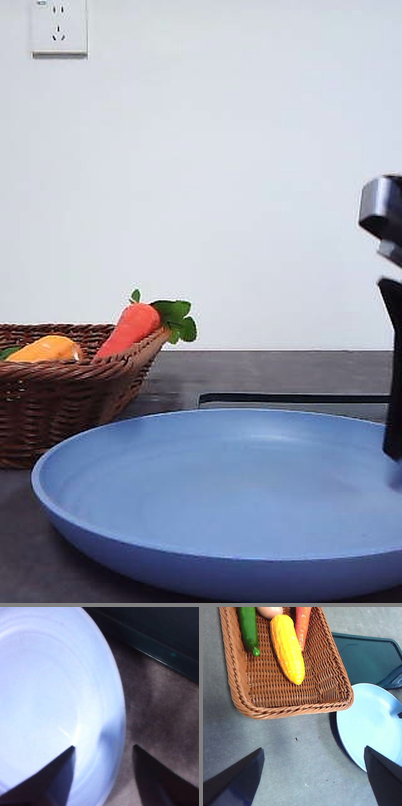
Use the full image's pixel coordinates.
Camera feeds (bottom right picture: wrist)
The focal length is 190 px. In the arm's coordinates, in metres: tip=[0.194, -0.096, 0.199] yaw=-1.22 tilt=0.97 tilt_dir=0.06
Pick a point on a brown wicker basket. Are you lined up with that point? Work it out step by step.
Brown wicker basket: at (332, 677)
Spot straight below the gripper: (266, 790)
Gap right in the image ≈ 0.087 m
Gap up in the image ≈ 0.191 m
Image right, in the arm's axes = (cos(yaw), sin(yaw)) = (cos(-1.22), sin(-1.22)) = (0.344, -0.939)
Image up, in the arm's axes = (-sin(yaw), cos(yaw)) = (0.939, 0.344)
Move = gap right × image right + gap up × image up = 0.087 × (0.344, -0.939) + 0.191 × (0.939, 0.344) = (0.209, -0.016) m
Goal = tip + move = (0.194, -0.096) + (0.209, -0.016) = (0.403, -0.112) m
Distance to move = √(0.209² + (-0.016)²) = 0.210 m
Lined up (within 0.02 m)? 0.210 ≥ 0.02, so no
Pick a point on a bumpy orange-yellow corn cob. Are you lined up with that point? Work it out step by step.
Bumpy orange-yellow corn cob: at (287, 647)
Spot straight below the gripper: (266, 790)
Gap right in the image ≈ -0.005 m (measured in the arm's xy plane; from this camera angle, the point appears right of the landing spot)
Gap up in the image ≈ 0.216 m
Image right, in the arm's axes = (cos(yaw), sin(yaw)) = (cos(-1.22), sin(-1.22)) = (0.344, -0.939)
Image up, in the arm's axes = (-sin(yaw), cos(yaw)) = (0.939, 0.344)
Move = gap right × image right + gap up × image up = -0.005 × (0.344, -0.939) + 0.216 × (0.939, 0.344) = (0.201, 0.079) m
Goal = tip + move = (0.194, -0.096) + (0.201, 0.079) = (0.395, -0.017) m
Distance to move = √(0.201² + 0.079²) = 0.216 m
Lined up (within 0.02 m)? 0.216 ≥ 0.02, so no
